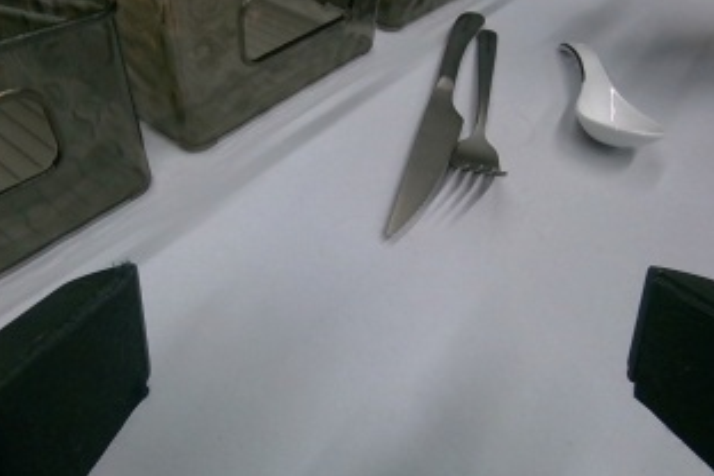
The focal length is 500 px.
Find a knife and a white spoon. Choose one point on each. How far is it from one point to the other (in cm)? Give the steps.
Knife: pixel (438, 131), depth ~ 25.8 cm
White spoon: pixel (614, 122), depth ~ 26.9 cm
Gap in the image plane ~ 9.8 cm
Depth gap = 26.9 - 25.8 = 1.1 cm
Straight-line distance = sqrt(gap in the image plane**2 + depth gap**2) = sqrt(9.8**2 + 1.1**2) = 9.9 cm
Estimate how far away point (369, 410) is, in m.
0.16
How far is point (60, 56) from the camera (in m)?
0.16
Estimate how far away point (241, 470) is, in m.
0.14
